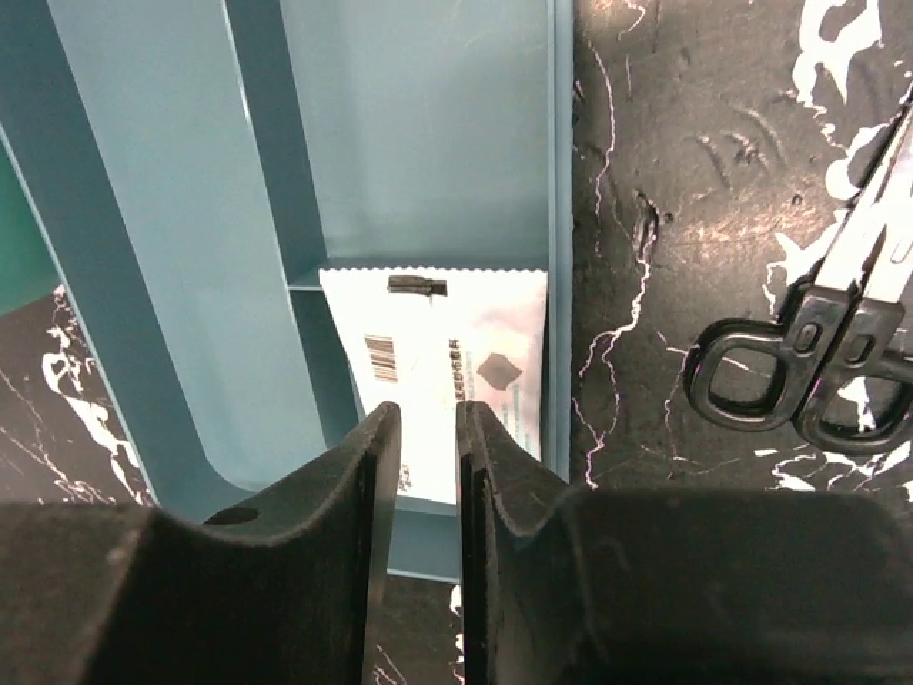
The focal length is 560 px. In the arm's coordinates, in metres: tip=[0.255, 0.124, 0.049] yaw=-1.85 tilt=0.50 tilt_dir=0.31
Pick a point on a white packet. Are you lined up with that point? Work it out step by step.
White packet: at (422, 353)
Spot straight below the gripper: (432, 401)
Gap right in the picture: about -0.001 m
Gap up in the picture: about 0.015 m
Picture right, in the arm's axes = (cos(yaw), sin(yaw)) = (cos(-1.85), sin(-1.85)) = (-0.276, -0.961)
Picture up, in the arm's axes = (-sin(yaw), cos(yaw)) = (0.961, -0.276)
Move = gap right * picture right + gap up * picture up = -0.001 * (-0.276, -0.961) + 0.015 * (0.961, -0.276) = (0.015, -0.003) m
Goal = tip + move = (0.255, 0.124) + (0.015, -0.003) = (0.270, 0.121) m
Distance to move = sqrt(0.015^2 + (-0.003)^2) = 0.015 m
Lined up (within 0.02 m)? 0.015 < 0.02, so yes
